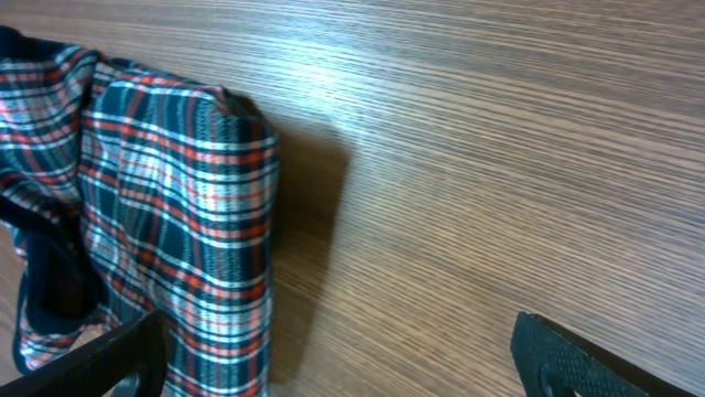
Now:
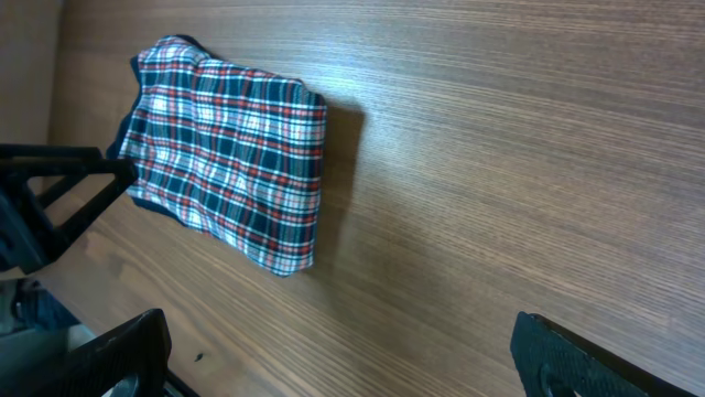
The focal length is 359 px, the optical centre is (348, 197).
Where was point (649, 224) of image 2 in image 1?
out of view
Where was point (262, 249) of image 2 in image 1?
[177, 391]
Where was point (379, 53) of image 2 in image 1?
[369, 31]
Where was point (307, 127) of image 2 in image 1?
[230, 187]
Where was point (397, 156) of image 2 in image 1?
[410, 229]
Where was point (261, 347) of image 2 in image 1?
out of view
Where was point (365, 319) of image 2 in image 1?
out of view
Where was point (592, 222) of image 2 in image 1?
out of view
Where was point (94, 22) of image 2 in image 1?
out of view
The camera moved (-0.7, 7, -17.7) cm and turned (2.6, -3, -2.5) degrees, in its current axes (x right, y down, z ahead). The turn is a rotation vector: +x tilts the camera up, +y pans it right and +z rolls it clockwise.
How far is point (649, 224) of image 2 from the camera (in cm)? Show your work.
Match in image 1: out of view, so can't triangulate
Estimated depth ≈ 26.9 cm
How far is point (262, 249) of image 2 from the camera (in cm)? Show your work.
Match in image 1: (177, 391)
Lens distortion: small
Without the rotation = (177, 391) rotated by (-2.6, 3, 2.5) degrees = (187, 400)
Disparity in y = 400 - 249 = 151 px
Pixels from centre = 400 - 197 = 203 px
Depth = (focal length * move down - pixels from centre * move ahead) / disparity = (359 * 7 - 203 * (-17.7)) / 151 = (2513 - (-3593.1)) / 151 = 6106.1 / 151 = 40.4 cm
